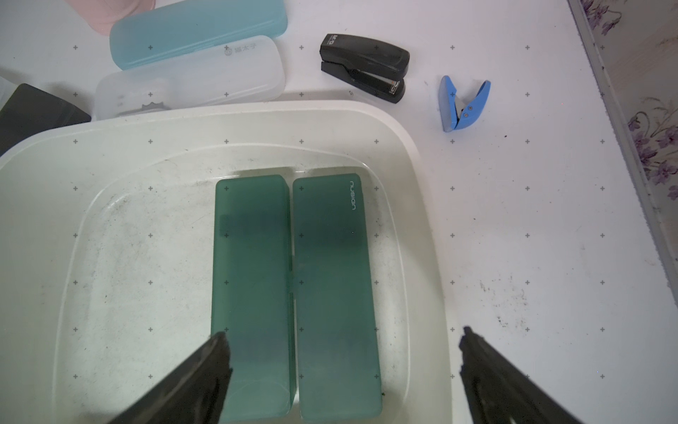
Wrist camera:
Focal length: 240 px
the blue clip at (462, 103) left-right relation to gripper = right
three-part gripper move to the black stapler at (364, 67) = right 0.025 m, up 0.103 m, forward 0.237 m
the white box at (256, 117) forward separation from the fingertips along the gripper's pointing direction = 0.155 m
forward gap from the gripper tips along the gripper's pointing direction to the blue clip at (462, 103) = 0.225 m
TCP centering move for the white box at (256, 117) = left 0.074 m, up 0.063 m
